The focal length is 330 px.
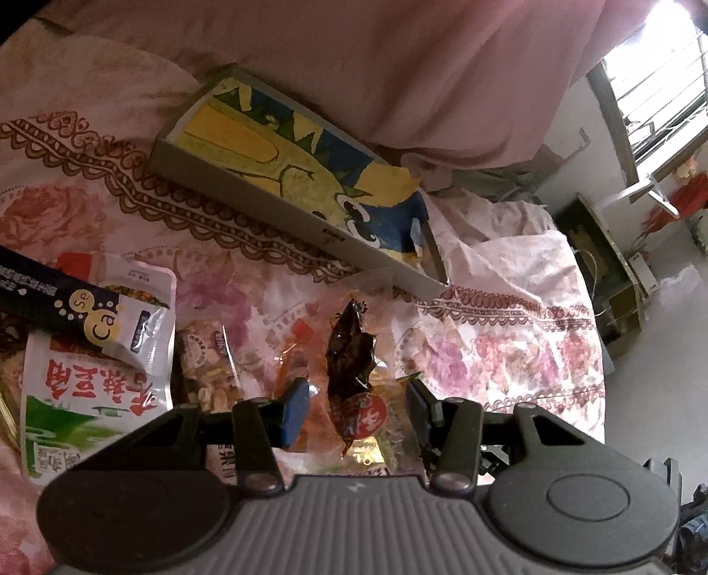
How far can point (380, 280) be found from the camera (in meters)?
0.343

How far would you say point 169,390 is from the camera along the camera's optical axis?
0.169 m

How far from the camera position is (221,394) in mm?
184

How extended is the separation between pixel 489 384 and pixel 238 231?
1.299ft

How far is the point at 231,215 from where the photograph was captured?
283 mm

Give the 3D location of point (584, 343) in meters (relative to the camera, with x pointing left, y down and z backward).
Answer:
(-0.513, 0.082, -0.615)

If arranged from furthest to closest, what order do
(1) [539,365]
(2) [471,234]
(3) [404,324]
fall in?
1. (2) [471,234]
2. (1) [539,365]
3. (3) [404,324]

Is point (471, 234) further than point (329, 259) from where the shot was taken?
Yes

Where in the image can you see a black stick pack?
(53, 288)

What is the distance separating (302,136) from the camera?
0.417m

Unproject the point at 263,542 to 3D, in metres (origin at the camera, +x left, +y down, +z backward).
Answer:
(0.016, 0.039, -0.043)

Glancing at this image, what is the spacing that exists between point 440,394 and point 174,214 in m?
0.322

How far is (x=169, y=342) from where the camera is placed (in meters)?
0.169

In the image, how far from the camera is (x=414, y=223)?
1.515ft

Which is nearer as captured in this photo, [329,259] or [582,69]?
[329,259]

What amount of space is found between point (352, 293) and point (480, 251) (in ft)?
1.020

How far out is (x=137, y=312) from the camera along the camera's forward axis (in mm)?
159

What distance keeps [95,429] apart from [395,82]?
58.4 cm
